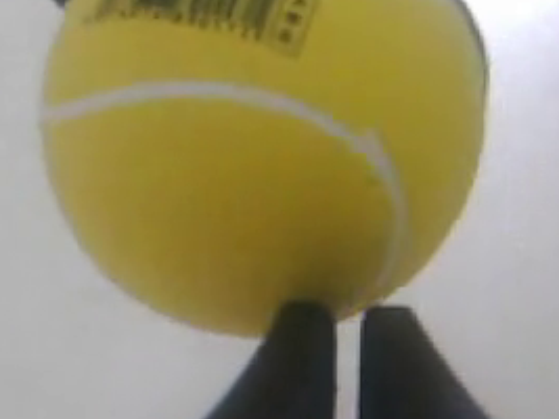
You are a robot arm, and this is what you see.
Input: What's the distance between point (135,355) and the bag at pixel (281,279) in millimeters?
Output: I don't see any bag in this image.
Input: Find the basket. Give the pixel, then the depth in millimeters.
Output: I don't see any basket in this image.
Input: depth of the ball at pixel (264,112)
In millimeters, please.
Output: 122 mm
